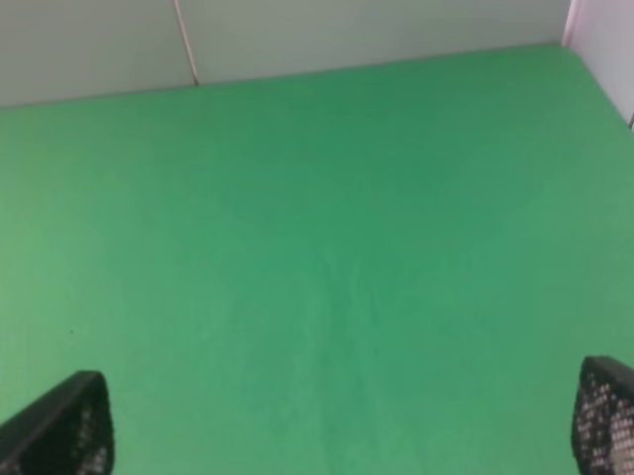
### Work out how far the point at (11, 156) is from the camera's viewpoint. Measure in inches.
About 23.6in.

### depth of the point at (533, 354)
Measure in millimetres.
About 402mm.

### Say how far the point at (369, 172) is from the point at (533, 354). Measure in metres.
About 0.216m.

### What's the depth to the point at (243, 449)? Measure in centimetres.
About 37.5cm.

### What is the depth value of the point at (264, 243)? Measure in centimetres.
About 49.2cm.

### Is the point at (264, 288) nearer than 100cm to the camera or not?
Yes.

